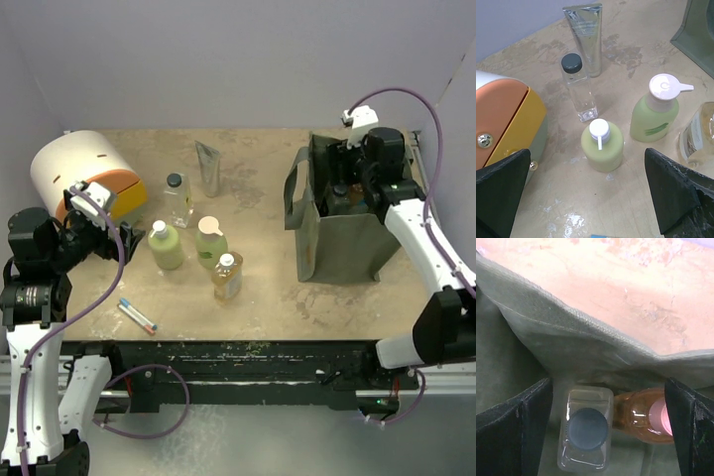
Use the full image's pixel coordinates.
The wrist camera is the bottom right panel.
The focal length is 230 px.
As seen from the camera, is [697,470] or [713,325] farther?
[713,325]

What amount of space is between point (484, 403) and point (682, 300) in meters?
0.380

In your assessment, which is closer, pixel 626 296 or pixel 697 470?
pixel 697 470

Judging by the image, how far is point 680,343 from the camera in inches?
15.87

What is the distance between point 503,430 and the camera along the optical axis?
84mm

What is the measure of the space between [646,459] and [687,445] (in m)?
0.270

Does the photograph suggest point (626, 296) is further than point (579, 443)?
Yes

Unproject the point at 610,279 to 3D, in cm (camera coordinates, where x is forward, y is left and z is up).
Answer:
(41.8, -2.8, 14.0)

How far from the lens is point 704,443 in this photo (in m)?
0.086

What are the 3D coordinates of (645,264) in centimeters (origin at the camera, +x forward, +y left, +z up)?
(43.0, -9.6, 17.5)

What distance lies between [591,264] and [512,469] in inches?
15.46

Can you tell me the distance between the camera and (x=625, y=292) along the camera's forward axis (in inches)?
16.31

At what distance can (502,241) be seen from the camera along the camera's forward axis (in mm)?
415

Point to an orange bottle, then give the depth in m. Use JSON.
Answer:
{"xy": [644, 415], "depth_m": 0.201}

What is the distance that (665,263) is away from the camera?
1.425 feet

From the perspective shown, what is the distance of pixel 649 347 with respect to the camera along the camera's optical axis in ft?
1.301

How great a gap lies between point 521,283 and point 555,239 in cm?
37.9

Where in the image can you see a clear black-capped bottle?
[586,429]

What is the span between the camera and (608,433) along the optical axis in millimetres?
197
